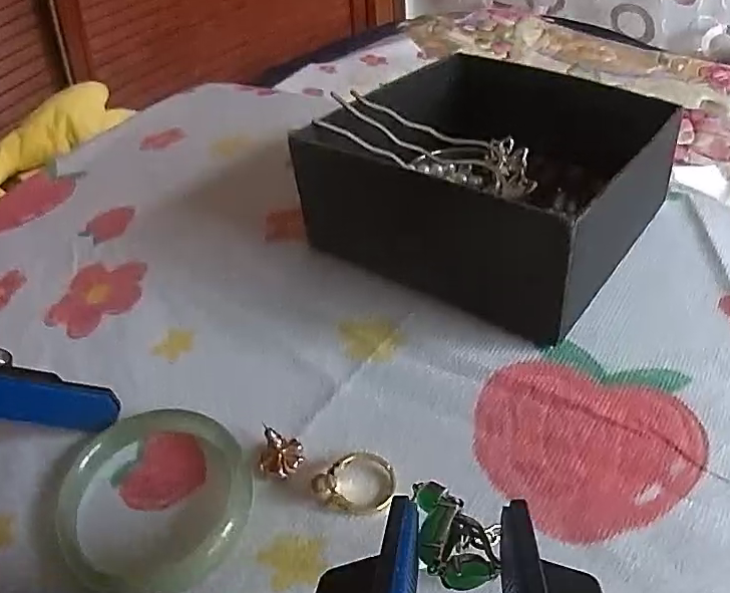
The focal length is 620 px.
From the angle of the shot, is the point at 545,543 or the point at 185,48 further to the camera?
the point at 185,48

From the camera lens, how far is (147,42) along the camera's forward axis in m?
0.942

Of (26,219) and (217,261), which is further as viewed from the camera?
(26,219)

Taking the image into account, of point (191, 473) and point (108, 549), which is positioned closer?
point (108, 549)

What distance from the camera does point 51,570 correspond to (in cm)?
17.3

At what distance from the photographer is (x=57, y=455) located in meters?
0.211

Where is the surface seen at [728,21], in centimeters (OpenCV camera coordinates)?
(111.6, -93.0, 159.9)

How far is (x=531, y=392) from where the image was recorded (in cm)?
20.6

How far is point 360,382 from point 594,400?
0.271 ft

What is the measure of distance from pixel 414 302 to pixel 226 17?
3.297 ft

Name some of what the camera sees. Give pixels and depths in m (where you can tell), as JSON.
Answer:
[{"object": "black box", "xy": [483, 203], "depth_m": 0.203}, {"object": "yellow plush", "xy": [42, 142], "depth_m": 0.607}, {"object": "pale green jade bangle", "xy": [150, 494]}, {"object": "small flower earring", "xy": [281, 454], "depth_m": 0.194}, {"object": "gold ring", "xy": [353, 481]}]

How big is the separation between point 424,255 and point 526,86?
0.125 m

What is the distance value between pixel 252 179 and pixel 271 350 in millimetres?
144

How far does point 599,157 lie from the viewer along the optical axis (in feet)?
0.925

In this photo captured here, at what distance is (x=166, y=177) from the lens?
1.214 feet

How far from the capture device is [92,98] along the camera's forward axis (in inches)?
25.57

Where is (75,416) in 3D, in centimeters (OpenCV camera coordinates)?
(-10.8, 4.1, 20.7)

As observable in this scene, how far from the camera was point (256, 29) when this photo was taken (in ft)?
3.692
